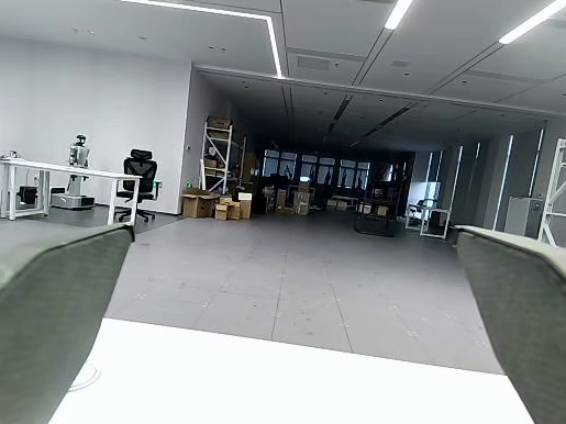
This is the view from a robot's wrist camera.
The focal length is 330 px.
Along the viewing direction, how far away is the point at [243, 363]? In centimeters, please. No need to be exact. 44 cm
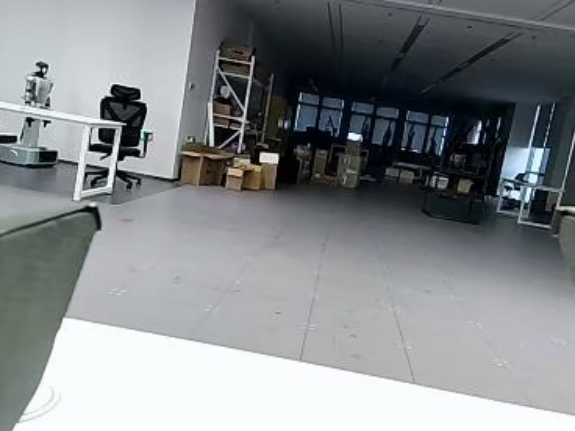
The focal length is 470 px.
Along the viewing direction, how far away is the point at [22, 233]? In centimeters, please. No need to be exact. 8 cm
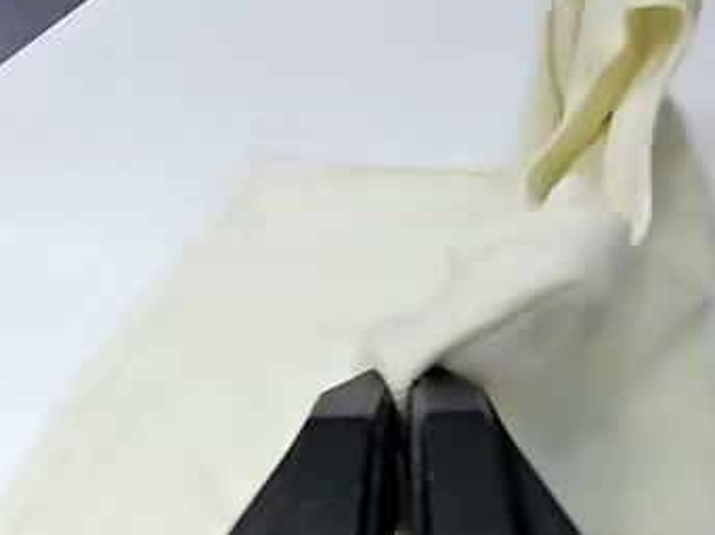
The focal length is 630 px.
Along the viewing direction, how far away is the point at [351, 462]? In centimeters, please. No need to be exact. 7 cm
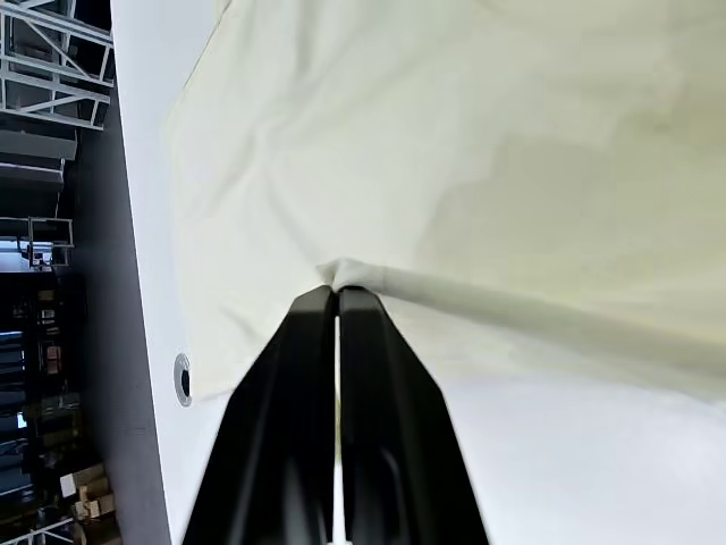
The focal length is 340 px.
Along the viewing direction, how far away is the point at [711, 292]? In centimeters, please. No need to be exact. 10 cm
